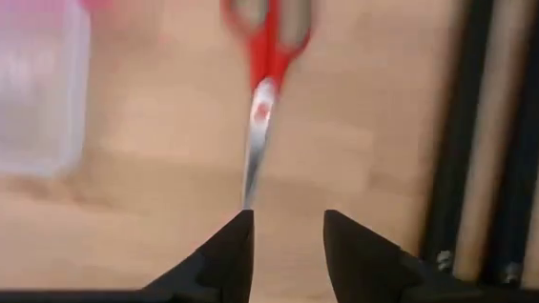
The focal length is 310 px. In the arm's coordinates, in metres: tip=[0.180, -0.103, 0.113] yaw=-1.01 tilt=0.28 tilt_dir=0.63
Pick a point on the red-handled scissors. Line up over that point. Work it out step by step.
Red-handled scissors: at (267, 54)
Where the gripper would land: (280, 178)
Gap right in the picture: about -0.010 m
Gap up in the picture: about 0.091 m
Picture right, in the arm's axes = (cos(yaw), sin(yaw)) = (cos(-1.01), sin(-1.01)) = (0.532, -0.847)
Picture up, in the arm's axes = (-sin(yaw), cos(yaw)) = (0.847, 0.532)
Move = gap right * picture right + gap up * picture up = -0.010 * (0.532, -0.847) + 0.091 * (0.847, 0.532) = (0.072, 0.057) m
Target = tip + move = (0.180, -0.103) + (0.072, 0.057) = (0.252, -0.046) m
Distance to move = sqrt(0.072^2 + 0.057^2) = 0.092 m
Lined up to begin with (within 0.02 m)? 0.092 >= 0.02, so no
